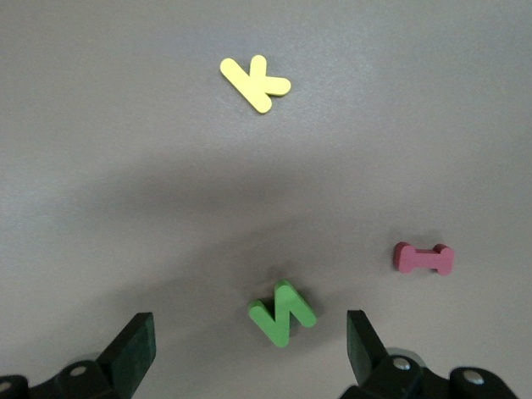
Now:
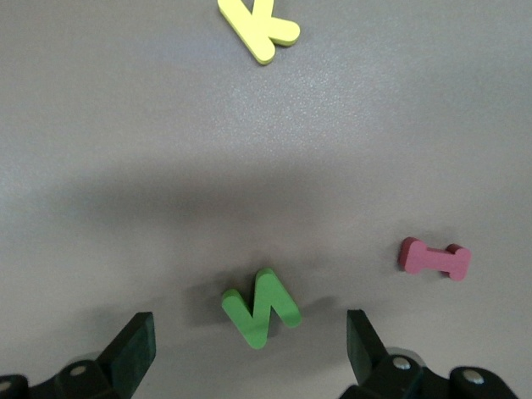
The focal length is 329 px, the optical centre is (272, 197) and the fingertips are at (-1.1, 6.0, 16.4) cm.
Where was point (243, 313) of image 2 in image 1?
[265, 318]
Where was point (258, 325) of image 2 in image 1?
[280, 327]
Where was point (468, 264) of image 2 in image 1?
[452, 261]
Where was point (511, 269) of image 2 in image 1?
[490, 261]
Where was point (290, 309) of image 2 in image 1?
[306, 313]
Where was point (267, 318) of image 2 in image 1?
[287, 321]
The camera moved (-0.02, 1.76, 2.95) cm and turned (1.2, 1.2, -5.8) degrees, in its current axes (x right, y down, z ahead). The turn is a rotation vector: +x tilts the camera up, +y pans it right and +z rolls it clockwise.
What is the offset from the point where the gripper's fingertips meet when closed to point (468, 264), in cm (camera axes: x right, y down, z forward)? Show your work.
In image 1: (452, 261)
Lens distortion: small
Without the rotation = (452, 261) rotated by (-1.2, -1.2, 5.8) degrees = (436, 285)
Parallax in x = 436 − 468 = -32 px
Pixels from centre = 436 − 272 = 164 px
Depth = (focal length × move right − pixels from centre × move ahead) ÷ parallax = (329 × (-0.02) − 164 × 2.95) ÷ (-32) = (-6.58 − 483.8) ÷ (-32) = -490.38 ÷ (-32) = 15.3 cm
Right of the camera = (x − centre x) × depth ÷ focal length = (468 − 272) × 15.3 ÷ 329 = 9.1 cm
Down from the camera = (y − centre y) × depth ÷ focal length = (264 − 197) × 15.3 ÷ 329 = 3.1 cm
From the fingertips = (right, down, depth) − fingertips = (9.1, 3.1, 15.3) − (-1.1, 6.0, 16.4) = (10.2, -2.9, -1.1) cm
Would closing now pinch that exact spot? no
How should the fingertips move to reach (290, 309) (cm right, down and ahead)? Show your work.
In image 1: (306, 313)
Lens distortion: small
Without the rotation = (306, 313) rotated by (-1.2, -1.2, 5.8) degrees = (287, 323)
Parallax in y = 323 − 309 = 14 px
Pixels from centre = 323 − 197 = 126 px
Depth = (focal length × move down − pixels from centre × move ahead) ÷ parallax = (329 × 1.76 − 126 × 2.95) ÷ 14 = (579.04 − 371.7) ÷ 14 = 207.34 ÷ 14 = 14.8 cm
Right of the camera = (x − centre x) × depth ÷ focal length = (290 − 272) × 14.8 ÷ 329 = 0.8 cm
Down from the camera = (y − centre y) × depth ÷ focal length = (309 − 197) × 14.8 ÷ 329 = 5.0 cm
From the fingertips = (right, down, depth) − fingertips = (0.8, 5.0, 14.8) − (-1.1, 6.0, 16.4) = (1.9, -1.0, -1.6) cm
Would closing now pinch that exact spot? maybe
